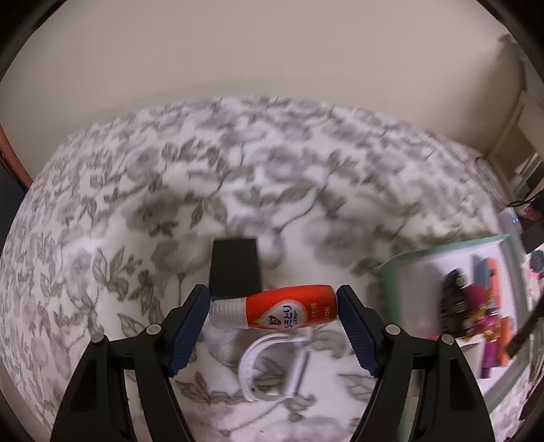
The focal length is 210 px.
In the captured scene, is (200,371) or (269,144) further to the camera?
(269,144)

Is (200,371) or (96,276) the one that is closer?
(200,371)

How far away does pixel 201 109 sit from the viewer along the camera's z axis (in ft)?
1.06

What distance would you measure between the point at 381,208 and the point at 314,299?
0.16 metres

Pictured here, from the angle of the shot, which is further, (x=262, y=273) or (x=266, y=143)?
(x=266, y=143)

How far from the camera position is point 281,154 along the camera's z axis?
0.833 ft

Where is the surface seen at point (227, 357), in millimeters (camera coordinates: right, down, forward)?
(-36, 101, 147)

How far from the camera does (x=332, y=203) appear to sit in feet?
0.71

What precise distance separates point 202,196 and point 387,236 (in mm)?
206

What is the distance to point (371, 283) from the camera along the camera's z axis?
176 millimetres

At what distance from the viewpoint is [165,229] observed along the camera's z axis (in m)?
0.20

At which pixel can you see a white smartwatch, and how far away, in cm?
[272, 367], 14.3 cm

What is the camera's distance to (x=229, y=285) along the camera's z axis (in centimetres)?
15.0

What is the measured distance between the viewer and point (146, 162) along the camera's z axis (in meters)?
0.26

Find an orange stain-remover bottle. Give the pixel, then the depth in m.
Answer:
[275,307], 0.111 m

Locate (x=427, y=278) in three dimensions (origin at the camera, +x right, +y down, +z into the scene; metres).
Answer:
(0.164, 0.047, 0.172)

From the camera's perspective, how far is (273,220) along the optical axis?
0.21 metres

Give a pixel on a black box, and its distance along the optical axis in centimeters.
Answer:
(234, 267), 15.7 centimeters

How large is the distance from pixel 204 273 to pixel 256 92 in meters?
0.35

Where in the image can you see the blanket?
(169,204)

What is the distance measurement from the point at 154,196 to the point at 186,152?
3.30 inches
